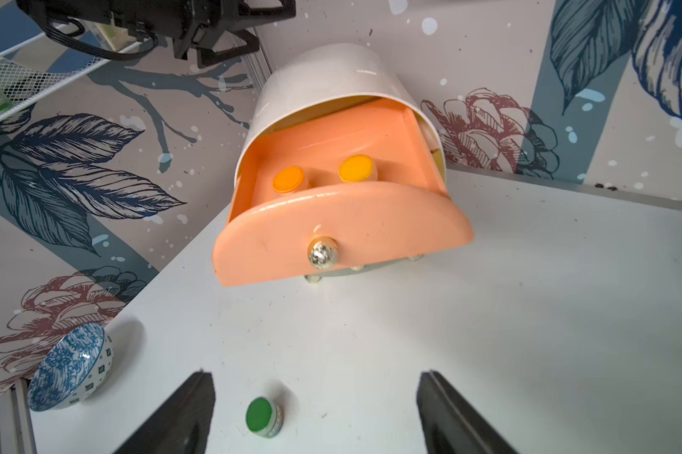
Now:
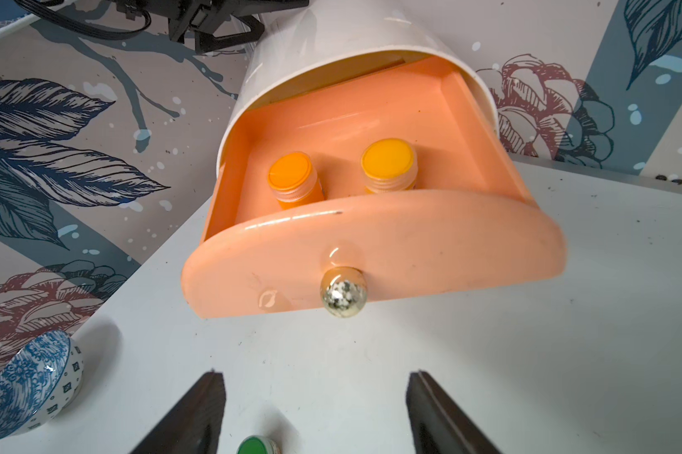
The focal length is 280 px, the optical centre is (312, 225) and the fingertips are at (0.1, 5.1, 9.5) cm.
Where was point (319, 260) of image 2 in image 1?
[307, 233]
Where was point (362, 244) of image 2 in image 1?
[334, 220]
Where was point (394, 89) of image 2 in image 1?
[367, 119]
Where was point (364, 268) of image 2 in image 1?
[336, 237]
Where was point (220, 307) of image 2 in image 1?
[239, 274]
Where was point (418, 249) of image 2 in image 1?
[369, 222]
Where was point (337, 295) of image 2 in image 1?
[318, 254]
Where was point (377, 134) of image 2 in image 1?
[352, 153]
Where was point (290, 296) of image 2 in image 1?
[287, 263]
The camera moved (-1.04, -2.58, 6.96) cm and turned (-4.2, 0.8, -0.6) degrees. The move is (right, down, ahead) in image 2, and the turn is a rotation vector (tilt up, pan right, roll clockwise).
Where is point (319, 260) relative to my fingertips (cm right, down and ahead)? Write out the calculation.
Same point in image 1: (307, 233)
Lens distortion: small
Corrected for the turn = (307, 233) rotated by (4.2, -0.8, 0.6) degrees = (303, 212)
Disparity in y = 212 - 260 = -48 px
Pixels from centre = 212 - 225 = -13 px
Depth = (focal length × move down - pixels from centre × move ahead) / disparity = (280 × (-2.58) - (-13) × 6.96) / (-48) = (-722.4 - (-90.48)) / (-48) = -631.92 / (-48) = 13.2 cm
Right of the camera ≈ 0.3 cm
Down from the camera ≈ 1.5 cm
From the fingertips = (right, down, depth) - fingertips = (0.3, 1.5, 13.2) - (0.1, 5.1, 9.5) = (0.2, -3.6, 3.7) cm
Between the fingers? no
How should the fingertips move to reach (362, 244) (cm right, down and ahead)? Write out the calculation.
Same point in image 1: (334, 220)
Lens distortion: small
Corrected for the turn = (334, 220) rotated by (4.2, -0.8, 0.6) degrees = (330, 200)
Disparity in y = 200 - 244 = -44 px
Pixels from centre = 200 - 225 = -25 px
Depth = (focal length × move down - pixels from centre × move ahead) / disparity = (280 × (-2.58) - (-25) × 6.96) / (-44) = (-722.4 - (-174)) / (-44) = -548.4 / (-44) = 12.5 cm
Right of the camera = (x - centre x) × depth / focal length = (362 - 312) × 12.5 / 280 = 2.2 cm
Down from the camera = (y - centre y) × depth / focal length = (244 - 225) × 12.5 / 280 = 0.8 cm
From the fingertips = (right, down, depth) - fingertips = (2.2, 0.8, 12.5) - (0.1, 5.1, 9.5) = (2.1, -4.3, 3.0) cm
Between the fingers? no
